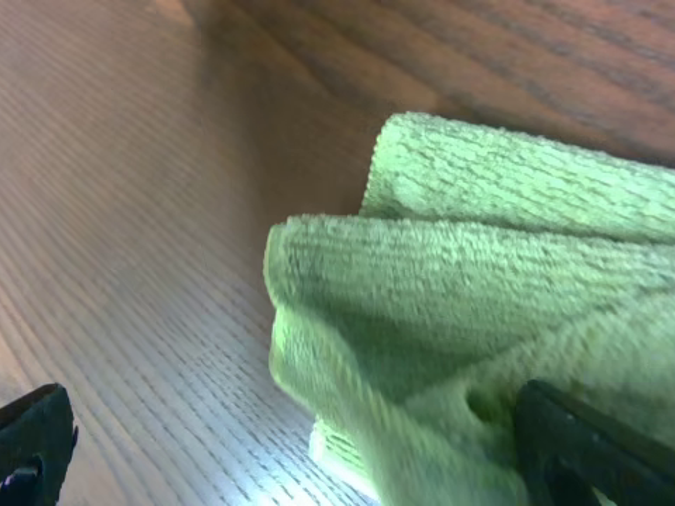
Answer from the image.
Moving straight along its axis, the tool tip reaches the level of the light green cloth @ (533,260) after 26 millimetres.
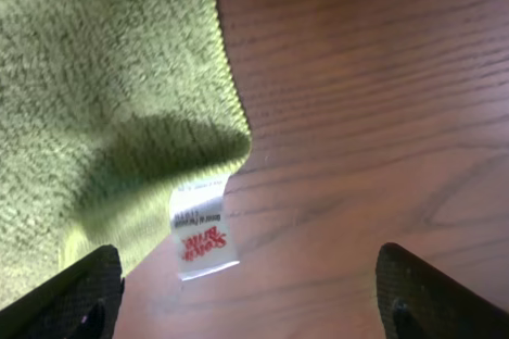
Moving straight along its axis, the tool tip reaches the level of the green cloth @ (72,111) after 36 millimetres.
